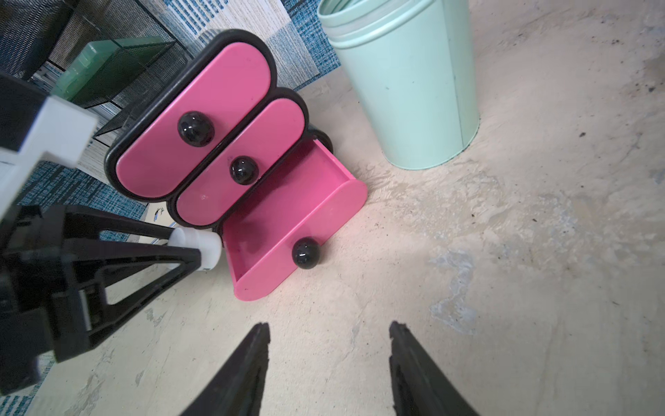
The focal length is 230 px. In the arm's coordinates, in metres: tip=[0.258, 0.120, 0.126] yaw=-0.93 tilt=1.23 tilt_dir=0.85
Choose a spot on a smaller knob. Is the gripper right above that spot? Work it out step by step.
Smaller knob: at (243, 169)
Going straight down, the gripper lands at: (410, 377)
Offset right in the picture ~ -0.111 m
Offset up in the picture ~ 0.167 m
Picture right, in the arm's axes = (cos(yaw), sin(yaw)) = (cos(-0.93), sin(-0.93)) = (0.598, -0.802)
Picture up, in the arm's axes = (-sin(yaw), cos(yaw)) = (0.802, 0.598)
Move = offset right * picture right + offset up * picture up = -0.111 * (0.598, -0.802) + 0.167 * (0.802, 0.598) = (0.068, 0.189) m
Target = tip + move = (0.258, 0.120) + (0.068, 0.189) = (0.326, 0.309) m
Length of the move = sqrt(0.068**2 + 0.189**2) = 0.201 m
Lined up (within 0.02 m)? 0.201 >= 0.02, so no
